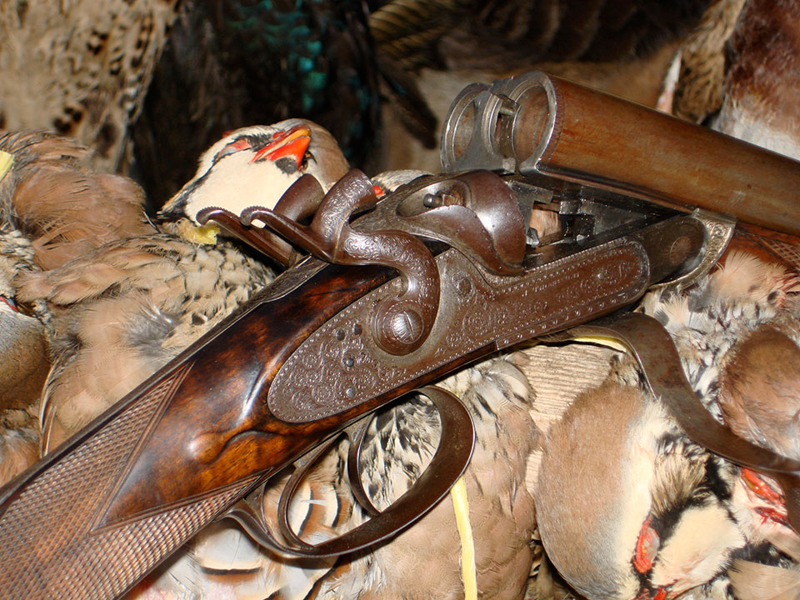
* **depth reading for the engraved lock plate:** 0.207 m
* **camera proximity the spot at pixel (x=23, y=343) vs the spot at pixel (x=275, y=172):** The spot at pixel (x=23, y=343)
* **the trigger at (x=356, y=464) depth value:** 0.237 m
* **the spot at pixel (x=49, y=212) depth estimate:** 0.270 m
* **dist the engraved lock plate at (x=454, y=327) to the trigger at (x=356, y=464):** 0.059 m
* **the spot at pixel (x=797, y=414) depth (from camera):** 0.221 m
* **range the spot at pixel (x=23, y=343) to the spot at pixel (x=275, y=172):** 0.119 m
